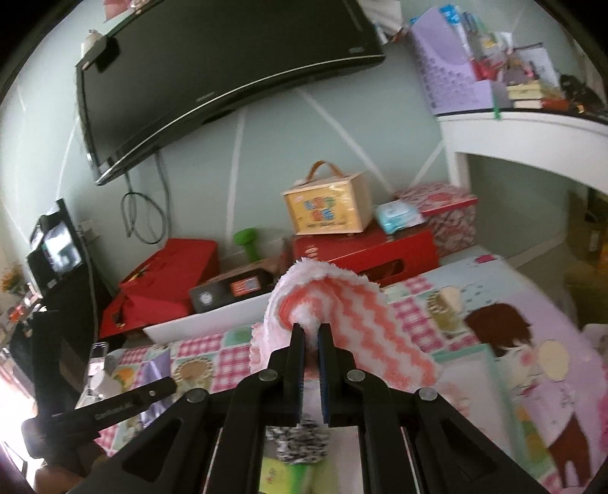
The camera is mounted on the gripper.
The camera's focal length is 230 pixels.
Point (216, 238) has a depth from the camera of 73.5 centimetres.
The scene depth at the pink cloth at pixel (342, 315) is 13.1 centimetres.
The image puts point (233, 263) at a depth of 76.7 centimetres.
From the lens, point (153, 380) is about 18.6 centimetres away.
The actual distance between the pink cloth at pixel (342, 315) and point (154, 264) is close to 66.5 centimetres.
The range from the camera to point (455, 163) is 54.9 centimetres.
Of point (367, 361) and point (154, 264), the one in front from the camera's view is point (367, 361).
